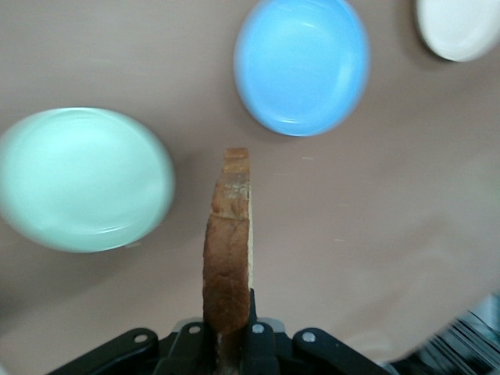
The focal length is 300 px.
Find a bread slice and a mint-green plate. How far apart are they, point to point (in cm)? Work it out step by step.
Bread slice: pixel (228, 259), depth ≈ 12.1 cm
Mint-green plate: pixel (87, 180), depth ≈ 42.3 cm
Gap in the image plane ≈ 22.6 cm
Depth gap = 42.3 - 12.1 = 30.2 cm
Distance = √(gap in the image plane² + depth gap²) = √(22.6² + 30.2²) = 37.7 cm
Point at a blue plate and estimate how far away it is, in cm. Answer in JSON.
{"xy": [302, 51], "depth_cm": 44.7}
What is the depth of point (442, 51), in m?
0.495
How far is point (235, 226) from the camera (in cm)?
13.1
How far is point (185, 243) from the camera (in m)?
0.506
